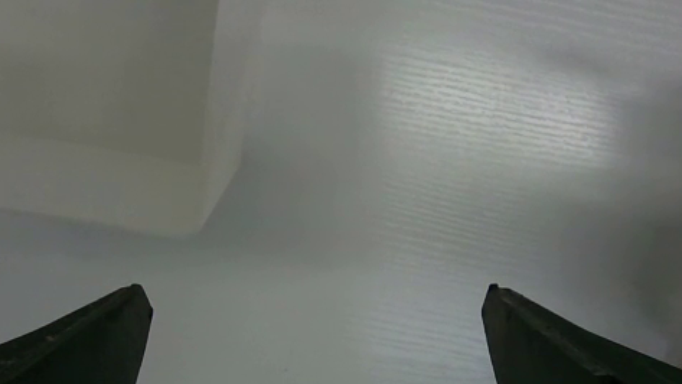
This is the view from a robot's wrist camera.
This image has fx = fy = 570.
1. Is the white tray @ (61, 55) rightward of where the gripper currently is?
no
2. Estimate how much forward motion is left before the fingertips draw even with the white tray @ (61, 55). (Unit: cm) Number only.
13.3
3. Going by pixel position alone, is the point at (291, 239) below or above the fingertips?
above
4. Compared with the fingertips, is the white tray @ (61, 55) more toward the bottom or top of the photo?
top
